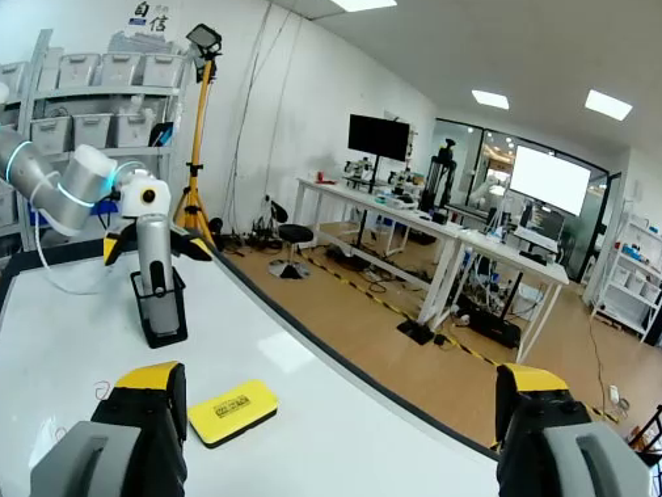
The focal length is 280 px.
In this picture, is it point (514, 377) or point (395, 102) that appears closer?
point (514, 377)

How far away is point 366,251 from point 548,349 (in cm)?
218.8

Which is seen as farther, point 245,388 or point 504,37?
point 504,37

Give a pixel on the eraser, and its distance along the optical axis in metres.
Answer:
(235, 411), 0.265 metres

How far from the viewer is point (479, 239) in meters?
1.676

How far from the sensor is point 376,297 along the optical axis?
88.95 inches

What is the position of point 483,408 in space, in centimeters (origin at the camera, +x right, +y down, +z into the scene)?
(84.0, 89.7, 118.2)

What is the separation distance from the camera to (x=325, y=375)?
0.380 m

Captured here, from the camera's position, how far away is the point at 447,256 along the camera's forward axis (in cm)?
172.2

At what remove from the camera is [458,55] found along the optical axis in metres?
2.559

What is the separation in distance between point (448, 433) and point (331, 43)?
3.731 meters

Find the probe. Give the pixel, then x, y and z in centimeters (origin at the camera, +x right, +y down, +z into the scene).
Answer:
(152, 243), at (-23.3, -0.7, 30.7)

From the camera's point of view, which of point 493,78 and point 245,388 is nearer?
point 245,388

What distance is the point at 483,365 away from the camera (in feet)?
5.067

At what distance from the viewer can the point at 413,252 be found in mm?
3569

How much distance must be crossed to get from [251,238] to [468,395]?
2.417 metres

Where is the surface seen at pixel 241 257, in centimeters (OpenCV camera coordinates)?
(-83.9, 8.6, 251.1)

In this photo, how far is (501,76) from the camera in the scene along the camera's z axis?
2650 millimetres

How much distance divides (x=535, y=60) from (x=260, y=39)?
2953 mm
